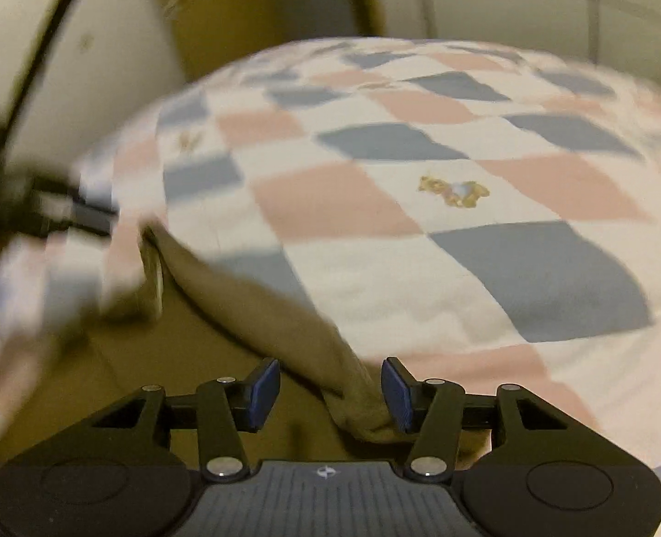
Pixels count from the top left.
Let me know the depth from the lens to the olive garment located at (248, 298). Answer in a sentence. In camera coordinates, the olive garment located at (248, 298) has a depth of 0.246 meters.
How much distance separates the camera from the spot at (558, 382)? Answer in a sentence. Along the camera's viewing axis, the spot at (558, 382) is 0.191 meters out.
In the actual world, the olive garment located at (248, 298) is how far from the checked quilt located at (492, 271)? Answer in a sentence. The olive garment located at (248, 298) and the checked quilt located at (492, 271) sit about 0.193 meters from each other.
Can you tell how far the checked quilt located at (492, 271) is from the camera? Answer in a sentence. The picture puts the checked quilt located at (492, 271) at a depth of 0.259 meters.
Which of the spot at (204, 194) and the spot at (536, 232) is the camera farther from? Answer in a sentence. For the spot at (204, 194) versus the spot at (536, 232), the deeper object is the spot at (204, 194).
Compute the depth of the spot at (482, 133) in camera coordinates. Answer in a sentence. The distance between the camera and the spot at (482, 133) comes out to 0.405 meters.
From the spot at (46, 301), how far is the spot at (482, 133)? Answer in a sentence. Taking depth into account, the spot at (46, 301) and the spot at (482, 133) are 0.654 meters apart.
